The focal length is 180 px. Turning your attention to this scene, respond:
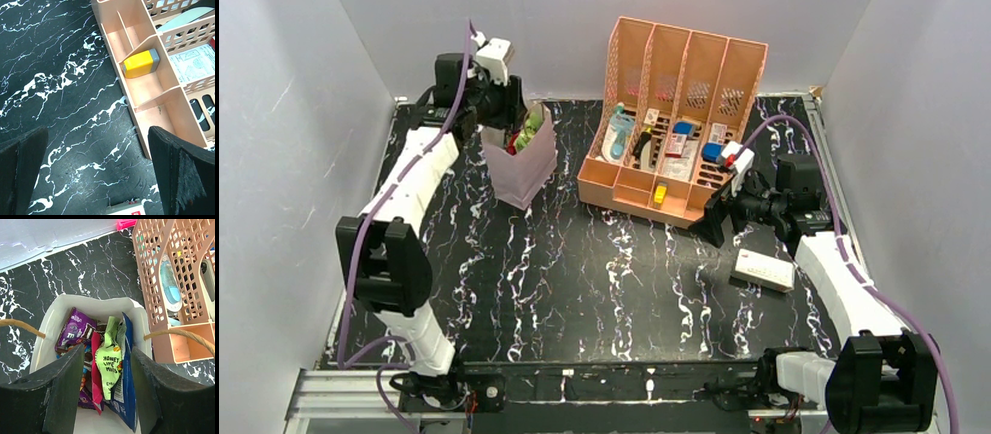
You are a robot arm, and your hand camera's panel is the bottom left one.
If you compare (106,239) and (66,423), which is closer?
(66,423)

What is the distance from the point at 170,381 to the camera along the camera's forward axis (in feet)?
0.249

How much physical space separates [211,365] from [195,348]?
0.224 feet

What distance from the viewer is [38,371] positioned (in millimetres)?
89

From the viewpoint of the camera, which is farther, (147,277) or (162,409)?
(147,277)

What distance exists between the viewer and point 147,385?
0.273ft

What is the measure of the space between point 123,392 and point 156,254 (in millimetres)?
246

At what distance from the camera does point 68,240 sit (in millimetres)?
410

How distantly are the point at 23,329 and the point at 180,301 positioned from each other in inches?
13.49

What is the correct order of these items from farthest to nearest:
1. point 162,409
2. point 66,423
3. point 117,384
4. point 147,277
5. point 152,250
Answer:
1. point 147,277
2. point 152,250
3. point 117,384
4. point 66,423
5. point 162,409

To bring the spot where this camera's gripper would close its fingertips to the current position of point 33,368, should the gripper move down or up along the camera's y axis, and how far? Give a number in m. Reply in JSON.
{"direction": "down", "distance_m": 0.020}

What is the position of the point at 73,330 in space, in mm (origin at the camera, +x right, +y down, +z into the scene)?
(-45, 6, 230)

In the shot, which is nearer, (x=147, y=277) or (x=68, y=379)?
(x=68, y=379)

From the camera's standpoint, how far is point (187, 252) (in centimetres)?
35.4

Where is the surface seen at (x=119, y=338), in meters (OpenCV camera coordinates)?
(0.014, 0.015, 0.221)

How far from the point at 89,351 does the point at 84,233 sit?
12.25 inches

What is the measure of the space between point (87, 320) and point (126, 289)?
197 mm

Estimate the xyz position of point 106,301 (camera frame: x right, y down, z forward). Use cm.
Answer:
(-0.1, -2.5, 18.3)

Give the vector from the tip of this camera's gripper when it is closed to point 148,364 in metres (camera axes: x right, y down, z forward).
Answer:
(0.024, 0.002, -0.049)

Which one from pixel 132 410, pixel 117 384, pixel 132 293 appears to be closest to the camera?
pixel 132 410

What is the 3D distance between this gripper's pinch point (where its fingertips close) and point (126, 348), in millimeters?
62

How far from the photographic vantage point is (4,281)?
38.1cm

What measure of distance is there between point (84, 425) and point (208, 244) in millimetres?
338

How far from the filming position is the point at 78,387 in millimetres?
125

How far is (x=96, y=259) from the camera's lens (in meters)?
0.414

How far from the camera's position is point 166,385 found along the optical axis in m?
0.068

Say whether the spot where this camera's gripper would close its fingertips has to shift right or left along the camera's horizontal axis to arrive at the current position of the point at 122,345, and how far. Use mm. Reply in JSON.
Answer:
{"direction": "right", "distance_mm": 20}
